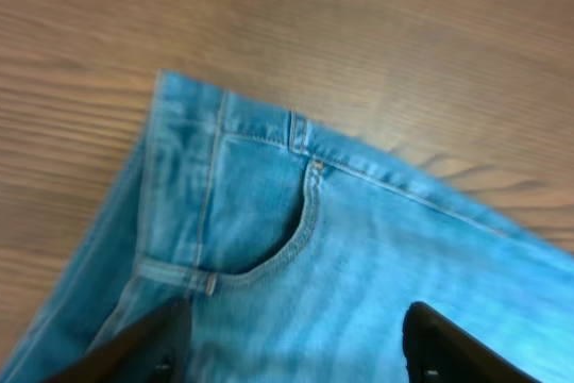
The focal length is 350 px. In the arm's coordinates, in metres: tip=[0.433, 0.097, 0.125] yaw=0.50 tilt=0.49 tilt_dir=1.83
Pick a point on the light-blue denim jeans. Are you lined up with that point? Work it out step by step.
Light-blue denim jeans: pixel (269, 221)
Going straight down, the gripper lands at: (272, 248)
Offset right in the image ≈ -0.003 m
Offset up in the image ≈ 0.018 m
Image right, in the arm's axes = (cos(yaw), sin(yaw)) = (cos(0.50), sin(0.50)) = (0.878, 0.479)
Image up, in the arm's axes = (-sin(yaw), cos(yaw)) = (-0.479, 0.878)
Move = offset right * image right + offset up * image up = -0.003 * (0.878, 0.479) + 0.018 * (-0.479, 0.878) = (-0.011, 0.014) m
New position = tip + move = (0.433, 0.097) + (-0.011, 0.014) = (0.422, 0.111) m
Distance to move = sqrt((-0.011)^2 + 0.014^2) = 0.018 m
Lined up (within 0.02 m)? 0.018 < 0.02, so yes
